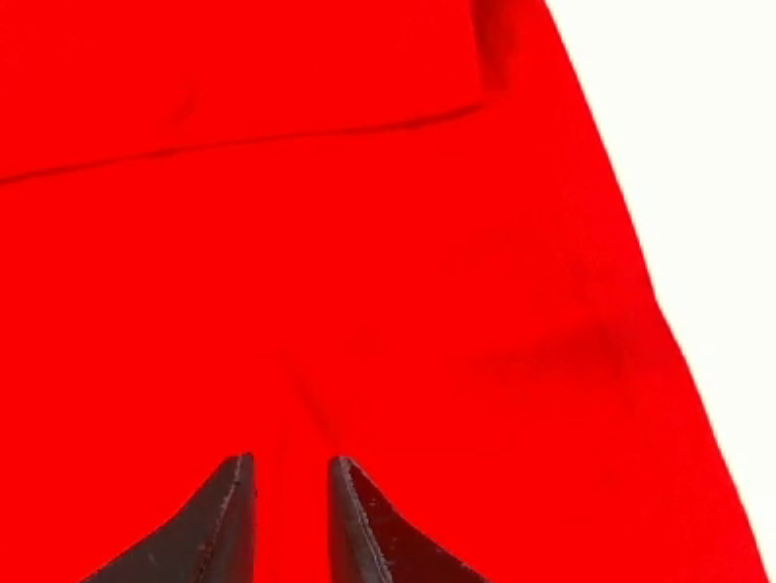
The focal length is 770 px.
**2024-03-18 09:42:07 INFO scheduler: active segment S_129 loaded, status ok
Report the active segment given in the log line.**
S_129

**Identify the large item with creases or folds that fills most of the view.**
It looks like a piece of cloth.

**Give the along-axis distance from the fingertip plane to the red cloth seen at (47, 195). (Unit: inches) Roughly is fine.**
4

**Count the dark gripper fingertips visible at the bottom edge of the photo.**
Two fingertips.

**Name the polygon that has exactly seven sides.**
A heptagon.

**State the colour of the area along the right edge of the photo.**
The area along the right edge is white.

